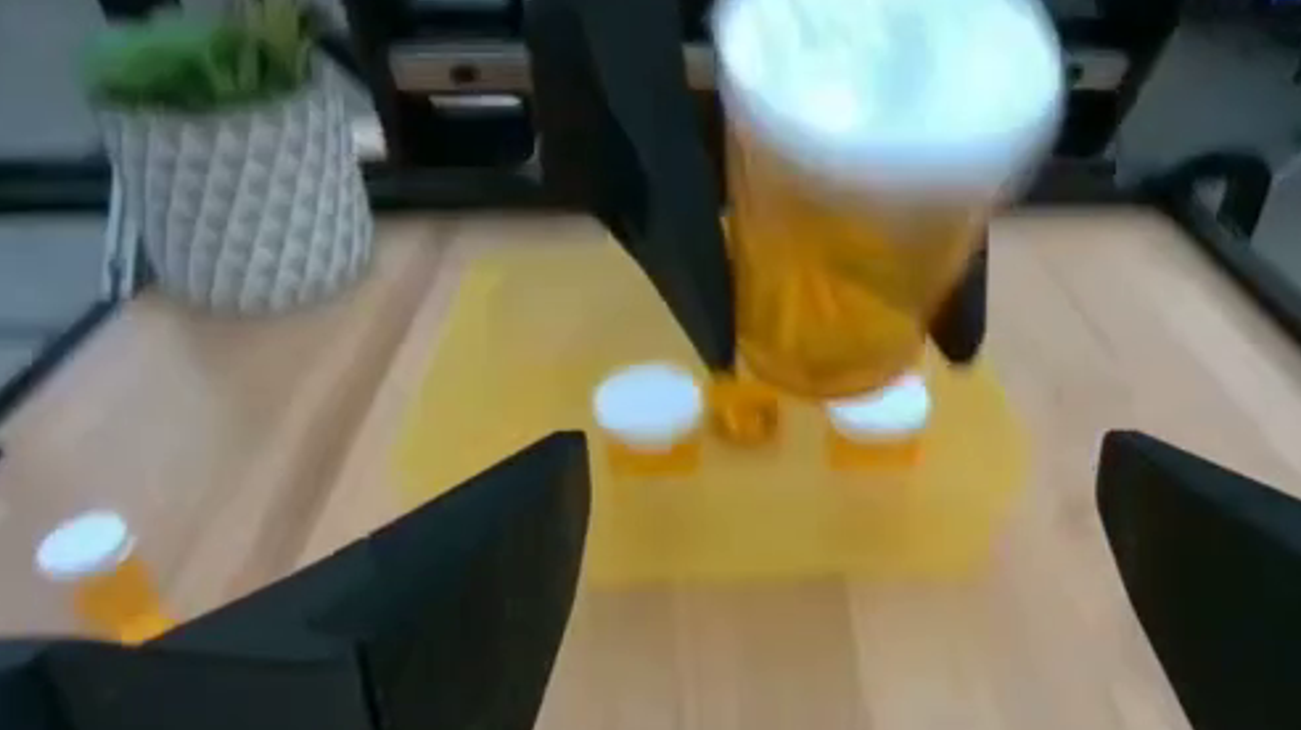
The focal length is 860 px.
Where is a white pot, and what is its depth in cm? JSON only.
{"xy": [241, 178], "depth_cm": 47.5}
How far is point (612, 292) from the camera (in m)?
0.488
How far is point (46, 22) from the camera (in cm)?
341.7
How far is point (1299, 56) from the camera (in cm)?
378.0
